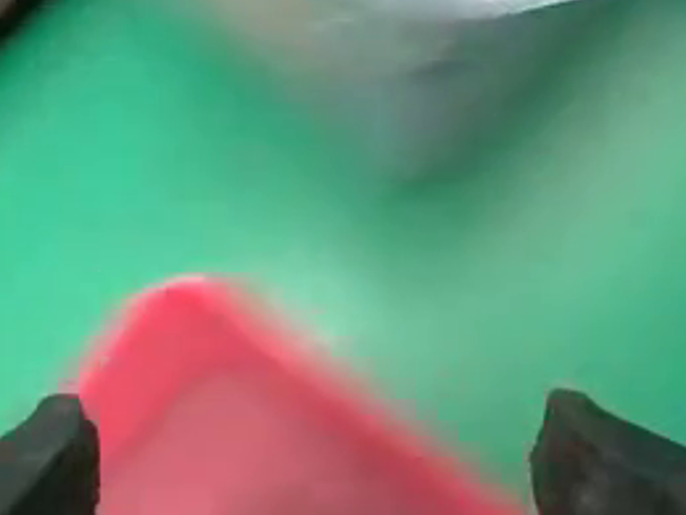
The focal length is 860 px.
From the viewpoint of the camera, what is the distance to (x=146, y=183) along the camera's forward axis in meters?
0.281

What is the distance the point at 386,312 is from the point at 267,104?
0.266 feet

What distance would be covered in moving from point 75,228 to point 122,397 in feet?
0.279

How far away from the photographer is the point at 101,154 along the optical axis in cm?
28.3

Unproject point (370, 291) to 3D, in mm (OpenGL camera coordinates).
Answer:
(8, -11, -275)

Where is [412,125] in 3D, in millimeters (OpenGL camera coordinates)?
(18, 36, -238)

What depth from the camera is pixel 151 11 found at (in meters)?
0.296

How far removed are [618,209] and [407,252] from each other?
0.068m

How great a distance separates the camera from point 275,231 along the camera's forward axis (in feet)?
0.914

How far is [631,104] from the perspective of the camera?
0.966 feet

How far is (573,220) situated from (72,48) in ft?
0.585

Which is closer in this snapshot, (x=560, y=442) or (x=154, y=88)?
(x=560, y=442)

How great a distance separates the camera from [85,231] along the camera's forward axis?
0.904ft

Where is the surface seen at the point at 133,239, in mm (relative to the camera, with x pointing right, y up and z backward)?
(-69, 6, -276)

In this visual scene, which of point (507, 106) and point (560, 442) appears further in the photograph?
point (507, 106)

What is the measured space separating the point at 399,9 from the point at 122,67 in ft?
0.470

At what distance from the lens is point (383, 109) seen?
0.236 m

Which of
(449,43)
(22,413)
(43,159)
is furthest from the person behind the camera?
(43,159)

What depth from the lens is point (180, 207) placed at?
0.916 feet

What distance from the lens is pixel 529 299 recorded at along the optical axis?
10.85 inches

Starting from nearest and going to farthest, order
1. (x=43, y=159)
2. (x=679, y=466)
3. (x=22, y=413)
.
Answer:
(x=679, y=466) → (x=22, y=413) → (x=43, y=159)

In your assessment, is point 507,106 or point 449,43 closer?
point 449,43

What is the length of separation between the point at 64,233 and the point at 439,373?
0.424ft
